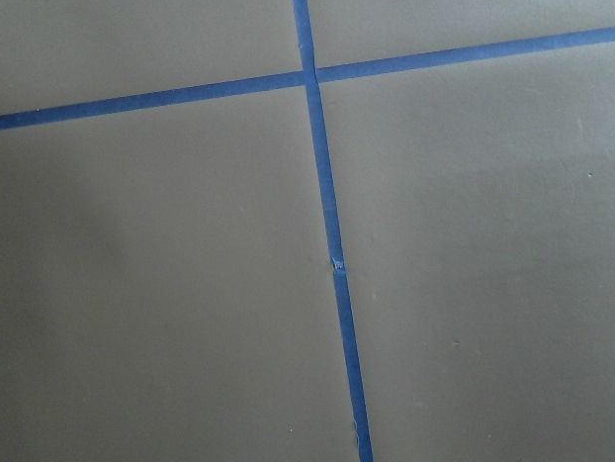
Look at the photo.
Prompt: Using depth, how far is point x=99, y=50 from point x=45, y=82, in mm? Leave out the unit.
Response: 44

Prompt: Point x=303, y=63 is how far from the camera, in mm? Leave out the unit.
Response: 329

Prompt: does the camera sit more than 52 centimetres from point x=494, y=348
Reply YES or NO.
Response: NO.

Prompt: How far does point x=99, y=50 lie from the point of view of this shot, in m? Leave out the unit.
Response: 0.326

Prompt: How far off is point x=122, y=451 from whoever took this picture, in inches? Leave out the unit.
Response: 13.5

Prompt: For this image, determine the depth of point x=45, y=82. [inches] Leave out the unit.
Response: 12.8

